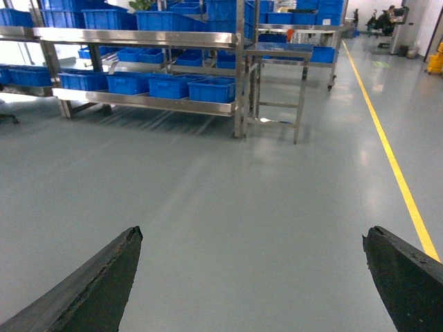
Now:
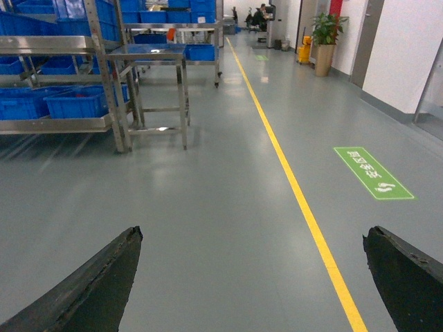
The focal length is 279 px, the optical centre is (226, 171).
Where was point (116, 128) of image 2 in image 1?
[238, 115]
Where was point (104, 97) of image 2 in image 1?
[233, 87]
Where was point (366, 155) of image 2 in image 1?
out of view
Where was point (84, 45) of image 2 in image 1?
[230, 41]
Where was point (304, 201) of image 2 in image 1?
[417, 212]
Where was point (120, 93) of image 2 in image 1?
[247, 84]
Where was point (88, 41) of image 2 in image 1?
[233, 38]
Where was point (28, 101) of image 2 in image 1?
[176, 84]
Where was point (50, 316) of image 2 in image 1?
on the gripper
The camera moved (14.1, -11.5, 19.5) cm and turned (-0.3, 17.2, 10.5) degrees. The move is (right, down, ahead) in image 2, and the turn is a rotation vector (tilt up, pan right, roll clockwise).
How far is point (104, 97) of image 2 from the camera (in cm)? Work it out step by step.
Match in image 1: (233, 87)
Lens distortion: small
Without the rotation = (233, 87) rotated by (0.3, -17.2, -10.5) degrees = (131, 89)
Parallax in x = 131 − 104 = 27 px
Pixels from centre = 131 − 226 = -95 px
Depth = (focal length × move right − pixels from centre × move ahead) ÷ parallax = (279 × 14.1 − (-95) × 19.5) ÷ 27 = (3933.9 − (-1852.5)) ÷ 27 = 5786.4 ÷ 27 = 214.3 cm
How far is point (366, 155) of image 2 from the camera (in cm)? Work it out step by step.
Match in image 1: out of view, so can't triangulate
Depth by eye ≈ 232.8 cm
